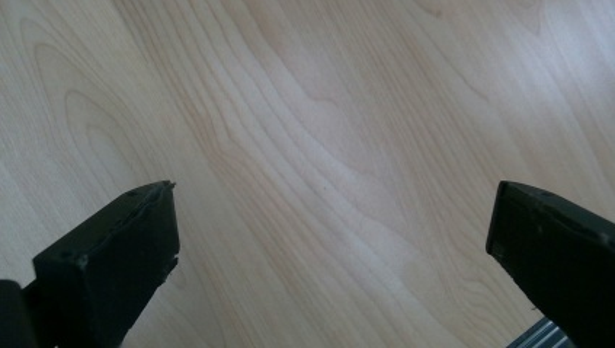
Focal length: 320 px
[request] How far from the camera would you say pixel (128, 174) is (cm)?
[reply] It's 17.5 cm away.
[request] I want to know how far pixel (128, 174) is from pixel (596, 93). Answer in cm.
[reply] About 32.3 cm apart.
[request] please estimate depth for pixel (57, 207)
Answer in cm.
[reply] The camera is 16.8 cm from pixel (57, 207).
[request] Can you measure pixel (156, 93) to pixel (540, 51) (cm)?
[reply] ~26.0 cm
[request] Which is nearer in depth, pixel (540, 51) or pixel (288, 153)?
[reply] The nearer one is pixel (288, 153).
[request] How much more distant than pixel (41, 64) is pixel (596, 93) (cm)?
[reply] I'd say 6.2 cm.
